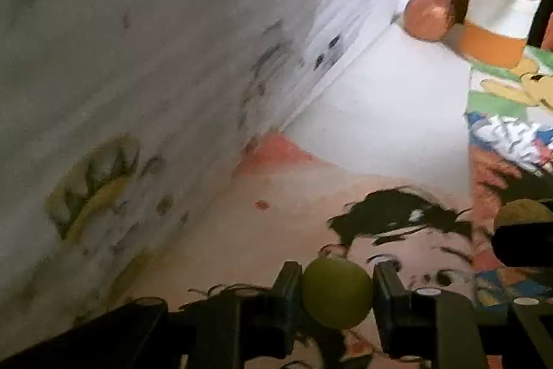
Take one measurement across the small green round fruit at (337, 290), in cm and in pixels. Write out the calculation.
Real span ~ 2.5 cm
Endpoints: (337, 257), (337, 329)
Span in the image = 329 - 257 = 72 px
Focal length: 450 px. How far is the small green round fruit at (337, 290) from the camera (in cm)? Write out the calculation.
Distance = focal length * real span / span in the image = 450 * 2.5 / 72 = 15.6 cm
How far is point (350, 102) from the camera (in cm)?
36.2
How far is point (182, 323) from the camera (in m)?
0.093
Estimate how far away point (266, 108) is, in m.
0.222
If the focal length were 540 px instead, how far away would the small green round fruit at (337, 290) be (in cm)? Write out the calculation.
Distance = focal length * real span / span in the image = 540 * 2.5 / 72 = 18.8 cm
